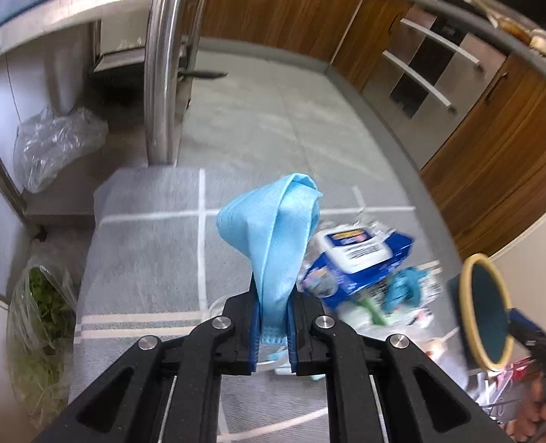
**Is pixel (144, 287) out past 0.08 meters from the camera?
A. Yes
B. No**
A

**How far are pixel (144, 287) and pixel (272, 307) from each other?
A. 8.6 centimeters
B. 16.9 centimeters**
B

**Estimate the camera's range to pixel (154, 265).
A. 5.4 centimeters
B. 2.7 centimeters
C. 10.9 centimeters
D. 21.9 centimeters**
D

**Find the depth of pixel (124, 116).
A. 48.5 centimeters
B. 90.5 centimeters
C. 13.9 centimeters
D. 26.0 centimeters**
A

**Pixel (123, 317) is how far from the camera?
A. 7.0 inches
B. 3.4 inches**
A

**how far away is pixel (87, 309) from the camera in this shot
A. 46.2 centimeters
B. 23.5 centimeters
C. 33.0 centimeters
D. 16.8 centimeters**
D

